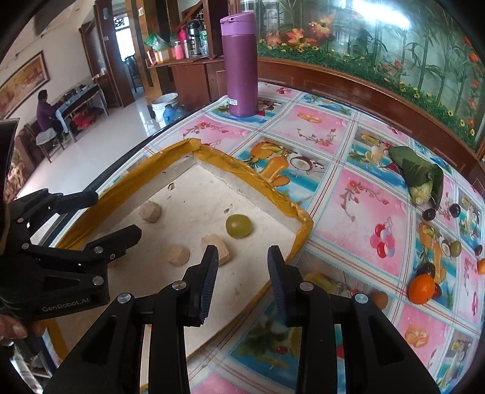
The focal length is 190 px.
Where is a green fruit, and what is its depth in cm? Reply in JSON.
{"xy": [238, 226], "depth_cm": 17.8}
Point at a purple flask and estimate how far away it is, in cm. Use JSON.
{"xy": [246, 58], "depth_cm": 26.2}
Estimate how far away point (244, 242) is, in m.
0.186
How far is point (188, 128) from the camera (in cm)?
33.4
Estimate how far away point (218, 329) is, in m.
0.134
